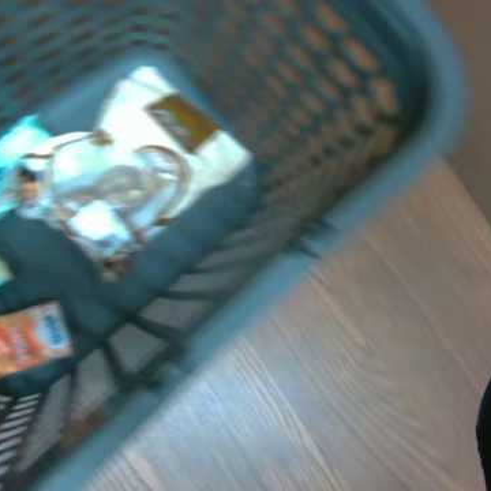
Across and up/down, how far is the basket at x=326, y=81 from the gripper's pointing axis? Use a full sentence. To line the gripper up with the basket at x=326, y=81 in its own frame, it should move 8.9 centimeters to the right and 3.6 centimeters up.
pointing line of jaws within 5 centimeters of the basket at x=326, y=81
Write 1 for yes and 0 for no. 0
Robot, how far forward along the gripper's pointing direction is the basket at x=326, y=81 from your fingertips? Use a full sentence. Ignoring sideways offset, the basket at x=326, y=81 is ahead of the fingertips along the gripper's axis by 30.3 centimeters.
